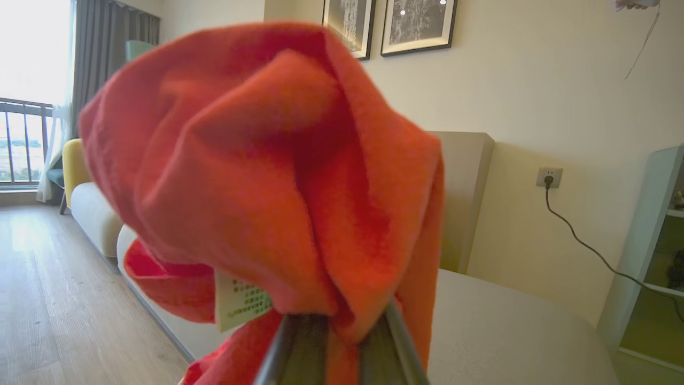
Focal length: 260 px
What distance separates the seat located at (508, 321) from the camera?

The seat located at (508, 321) sits about 0.53 meters away.

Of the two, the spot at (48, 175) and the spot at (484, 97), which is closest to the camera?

The closer one is the spot at (484, 97).

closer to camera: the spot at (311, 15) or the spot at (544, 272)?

The spot at (544, 272), it seems.

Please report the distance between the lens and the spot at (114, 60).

Roughly 2.54 meters from the viewpoint.

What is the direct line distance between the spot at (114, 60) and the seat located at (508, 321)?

They're about 3.64 meters apart.

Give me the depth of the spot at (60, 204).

The depth is 2.16 meters.

